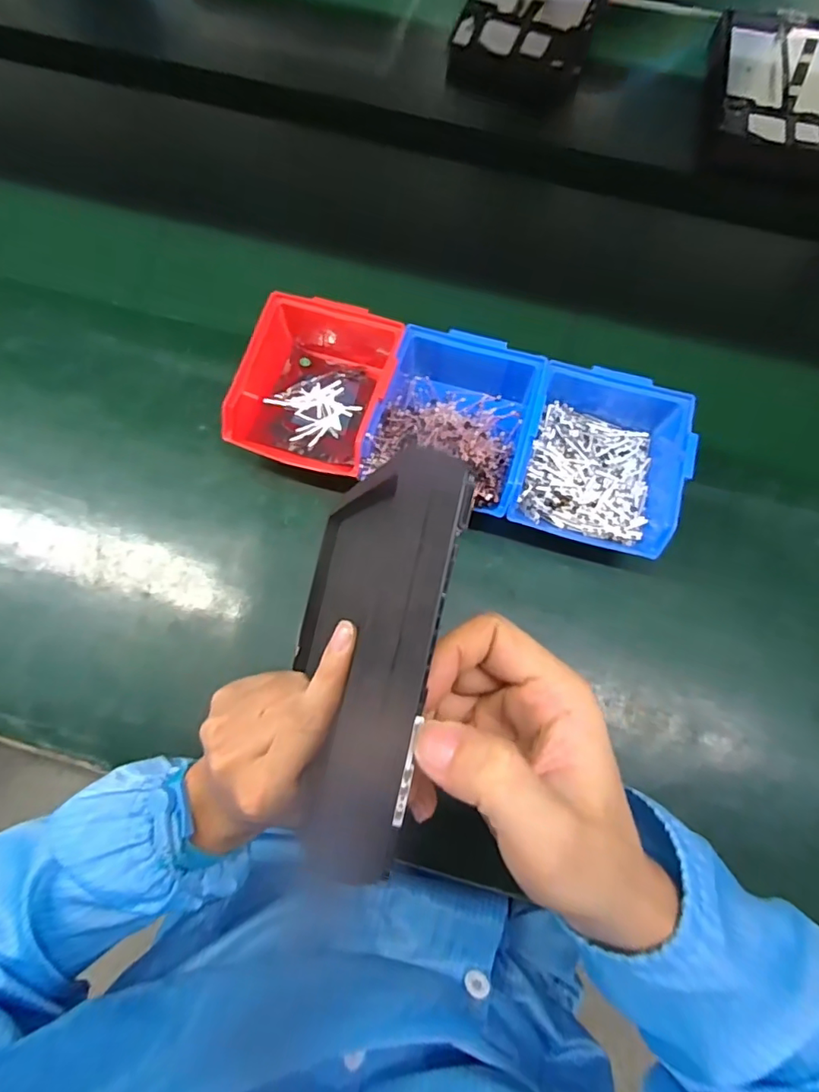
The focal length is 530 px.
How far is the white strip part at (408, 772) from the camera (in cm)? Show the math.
Opposite edges: (421, 715), (396, 828)
Actual size ~ 4.1 cm
Size in pixels = sqrt((421 - 396)**2 + (828 - 715)**2) = 116 px
Depth = focal length * actual size / size in pixels = 530 * 4.1 / 116 = 18.7 cm
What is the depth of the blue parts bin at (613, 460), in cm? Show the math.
Opposite edges: (630, 374), (578, 542)
Actual size ~ 14.7 cm
Size in pixels = sqrt((630 - 578)**2 + (542 - 374)**2) = 176 px
Depth = focal length * actual size / size in pixels = 530 * 14.7 / 176 = 44.3 cm
